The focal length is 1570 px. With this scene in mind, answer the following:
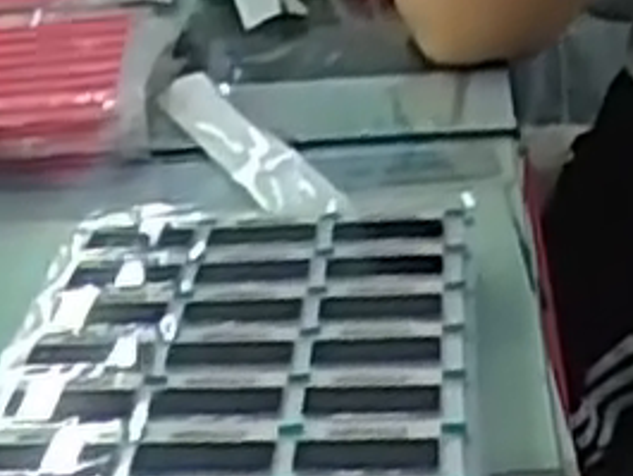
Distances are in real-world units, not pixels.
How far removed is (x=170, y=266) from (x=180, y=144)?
1.013 feet

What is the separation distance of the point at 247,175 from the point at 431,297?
29.2 cm

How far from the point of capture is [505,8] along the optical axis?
3.943 ft

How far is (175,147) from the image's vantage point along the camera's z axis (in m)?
1.062

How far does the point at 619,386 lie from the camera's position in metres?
1.309

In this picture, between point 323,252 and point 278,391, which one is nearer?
point 278,391

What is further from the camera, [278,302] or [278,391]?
[278,302]

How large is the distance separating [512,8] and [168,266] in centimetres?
52.4

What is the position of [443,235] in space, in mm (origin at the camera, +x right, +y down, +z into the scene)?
(62, -1, 783)

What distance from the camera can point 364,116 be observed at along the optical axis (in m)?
1.074

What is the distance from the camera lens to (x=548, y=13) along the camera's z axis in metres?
1.234

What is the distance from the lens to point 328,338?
2.243 feet

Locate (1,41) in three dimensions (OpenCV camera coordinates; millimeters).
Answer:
(-240, -149, 1183)

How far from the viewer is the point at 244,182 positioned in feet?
3.267

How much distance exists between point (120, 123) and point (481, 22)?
32.7cm

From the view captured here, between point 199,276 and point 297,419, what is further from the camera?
point 199,276

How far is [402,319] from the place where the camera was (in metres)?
0.695

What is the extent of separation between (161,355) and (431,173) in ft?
1.074

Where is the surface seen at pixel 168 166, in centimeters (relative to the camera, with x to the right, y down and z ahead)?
(-9.6, -4.7, 101.6)

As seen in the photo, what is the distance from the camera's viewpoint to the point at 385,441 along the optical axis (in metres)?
0.600

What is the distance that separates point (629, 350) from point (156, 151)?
0.478 meters
